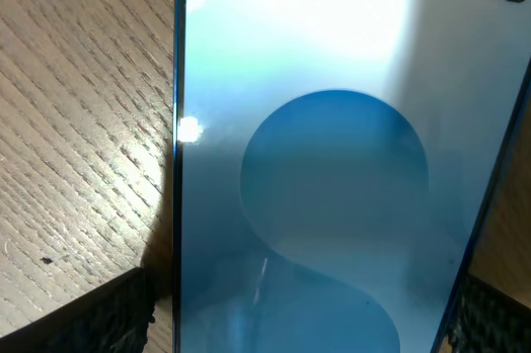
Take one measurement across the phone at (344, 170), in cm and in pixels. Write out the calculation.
Real size ≈ 8.5 cm
Endpoints: (174, 170), (500, 170)
Size in pixels = 500 − 174 = 326 px
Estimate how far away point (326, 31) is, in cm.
7.4
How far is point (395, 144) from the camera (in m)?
0.08
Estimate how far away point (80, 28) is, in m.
0.07
